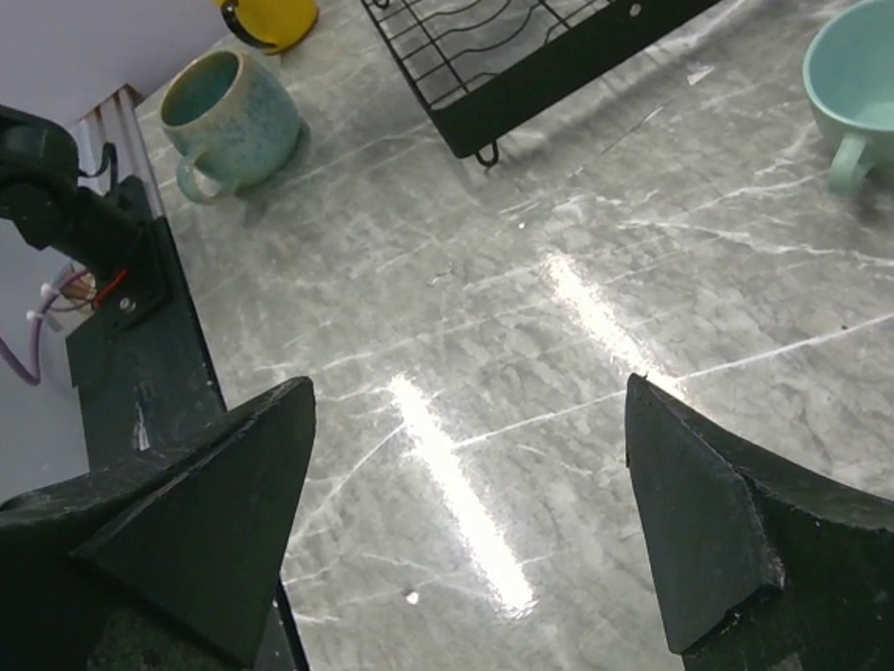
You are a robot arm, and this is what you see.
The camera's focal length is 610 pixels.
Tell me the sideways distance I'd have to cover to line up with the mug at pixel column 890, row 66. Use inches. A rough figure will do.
9 in to the right.

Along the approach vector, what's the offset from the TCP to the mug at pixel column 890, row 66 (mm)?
248 mm.

